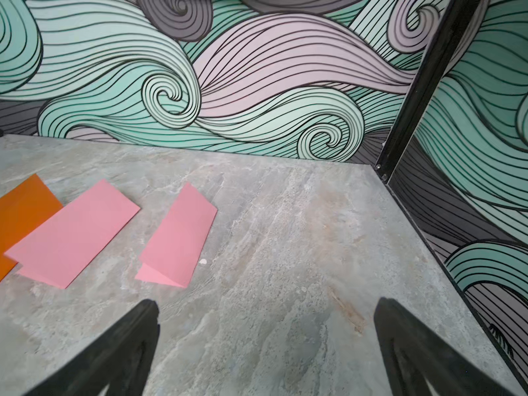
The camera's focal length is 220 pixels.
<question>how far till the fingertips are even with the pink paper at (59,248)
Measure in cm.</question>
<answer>~13.7 cm.</answer>
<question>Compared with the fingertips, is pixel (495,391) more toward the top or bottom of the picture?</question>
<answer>Bottom.</answer>
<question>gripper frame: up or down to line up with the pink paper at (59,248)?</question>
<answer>Down.</answer>
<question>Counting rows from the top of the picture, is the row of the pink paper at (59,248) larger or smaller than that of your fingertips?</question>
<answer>Smaller.</answer>
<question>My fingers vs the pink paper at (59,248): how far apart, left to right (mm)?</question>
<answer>Left 236 mm.</answer>
